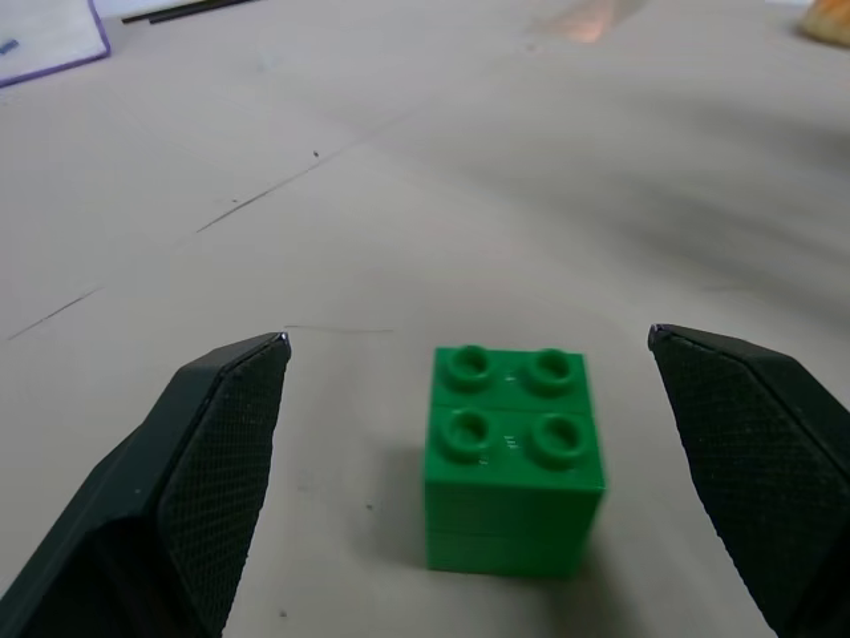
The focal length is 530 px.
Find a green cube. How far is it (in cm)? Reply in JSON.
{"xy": [510, 459], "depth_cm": 9.3}
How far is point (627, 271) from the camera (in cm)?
18.4
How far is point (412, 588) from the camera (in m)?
0.109
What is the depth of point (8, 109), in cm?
33.9
